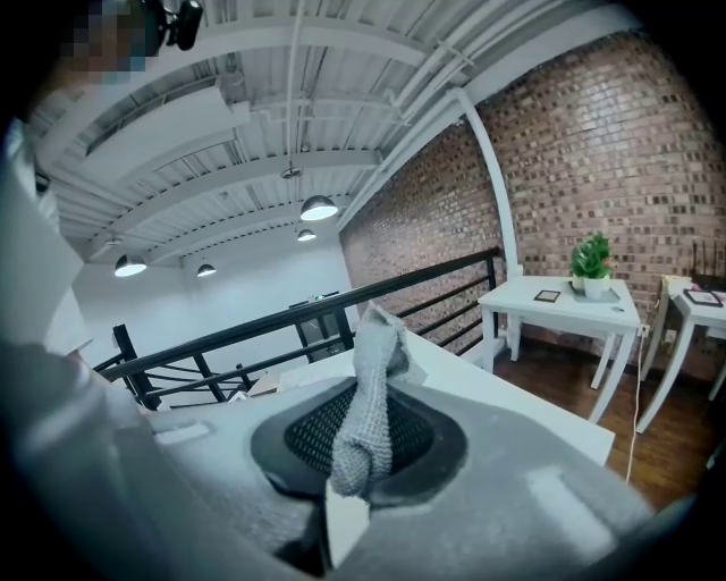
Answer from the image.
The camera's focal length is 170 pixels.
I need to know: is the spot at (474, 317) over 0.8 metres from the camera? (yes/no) Yes
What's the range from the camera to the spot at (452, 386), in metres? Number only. 0.396
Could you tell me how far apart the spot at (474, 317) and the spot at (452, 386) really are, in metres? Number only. 1.810
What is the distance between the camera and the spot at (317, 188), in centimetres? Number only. 348.3
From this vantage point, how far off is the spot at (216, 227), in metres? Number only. 3.159
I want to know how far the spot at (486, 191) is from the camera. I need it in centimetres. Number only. 128.2
